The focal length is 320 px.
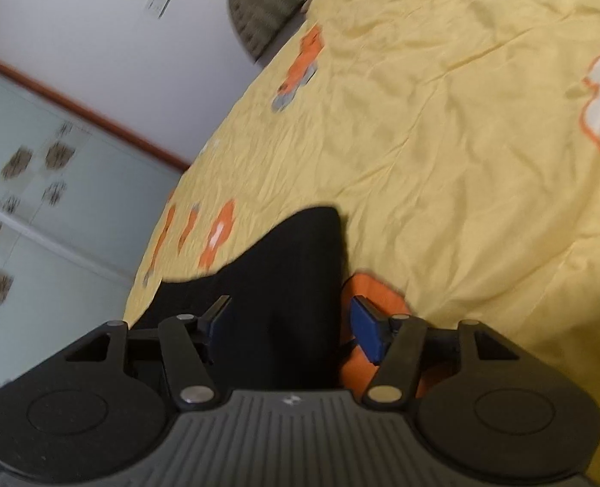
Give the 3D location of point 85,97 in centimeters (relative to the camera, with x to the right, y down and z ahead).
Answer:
(-122.1, -81.7, 137.7)

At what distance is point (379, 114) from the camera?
227 millimetres

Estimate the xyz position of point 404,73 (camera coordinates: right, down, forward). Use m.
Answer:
(0.083, -0.133, 0.217)

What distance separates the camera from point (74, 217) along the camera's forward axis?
1195mm

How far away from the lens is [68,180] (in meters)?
1.25

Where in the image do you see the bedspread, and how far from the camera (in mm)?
[451, 145], 153 mm

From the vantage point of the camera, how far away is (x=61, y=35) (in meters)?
1.05

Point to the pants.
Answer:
(285, 278)

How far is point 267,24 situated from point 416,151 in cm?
128.8

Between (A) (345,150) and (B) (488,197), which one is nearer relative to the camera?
(B) (488,197)

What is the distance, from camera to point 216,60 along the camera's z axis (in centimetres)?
127.8

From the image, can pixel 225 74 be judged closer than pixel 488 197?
No

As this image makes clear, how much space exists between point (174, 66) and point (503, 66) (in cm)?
156.2

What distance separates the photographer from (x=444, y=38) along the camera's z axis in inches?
7.34

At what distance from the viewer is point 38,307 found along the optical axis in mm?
911

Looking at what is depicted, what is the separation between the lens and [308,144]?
0.31 m

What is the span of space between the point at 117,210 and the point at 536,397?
1.64m

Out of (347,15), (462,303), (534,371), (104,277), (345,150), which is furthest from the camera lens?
(104,277)

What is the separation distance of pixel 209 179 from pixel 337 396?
23.64 inches
